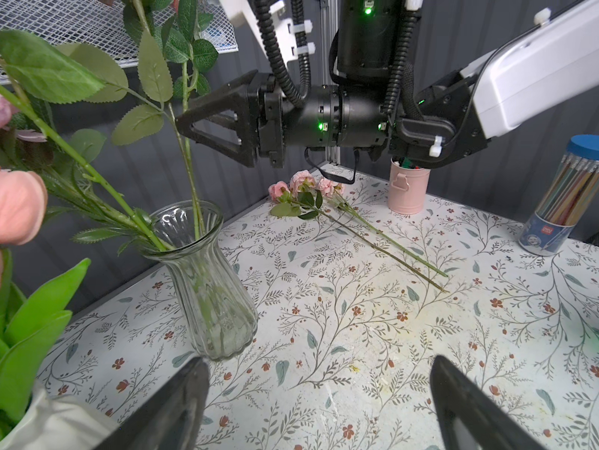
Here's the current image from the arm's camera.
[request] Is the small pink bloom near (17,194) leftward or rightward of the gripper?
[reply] left
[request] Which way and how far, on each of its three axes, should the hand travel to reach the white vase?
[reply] left 20 cm, down 13 cm, forward 5 cm
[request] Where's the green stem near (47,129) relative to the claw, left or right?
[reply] left
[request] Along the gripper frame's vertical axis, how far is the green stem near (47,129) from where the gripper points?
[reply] up 6 cm
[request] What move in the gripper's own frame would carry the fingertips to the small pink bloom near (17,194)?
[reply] left 17 cm, up 4 cm, forward 7 cm
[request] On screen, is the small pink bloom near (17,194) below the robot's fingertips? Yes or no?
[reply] no
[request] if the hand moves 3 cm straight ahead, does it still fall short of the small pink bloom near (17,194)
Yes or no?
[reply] yes
